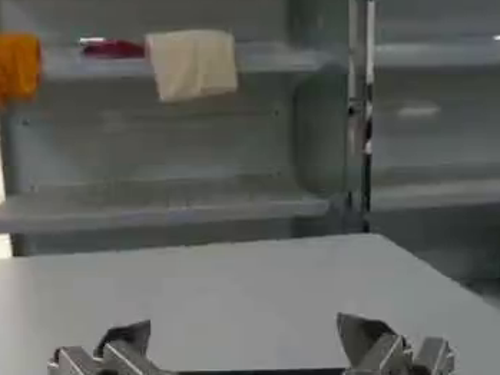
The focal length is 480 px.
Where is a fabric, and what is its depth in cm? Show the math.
Position in the image: (194, 62)
Opposite edges: (153, 68), (236, 60)
Span in the image = sqrt((236 - 153)^2 + (68 - 60)^2) = 83 px
Physical span ≈ 19.6 cm
Depth = focal length * physical span / span in the image = 480 * 19.6 / 83 = 113.3 cm
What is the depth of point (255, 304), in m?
0.461
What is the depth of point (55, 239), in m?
1.526
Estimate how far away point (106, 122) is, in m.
1.485
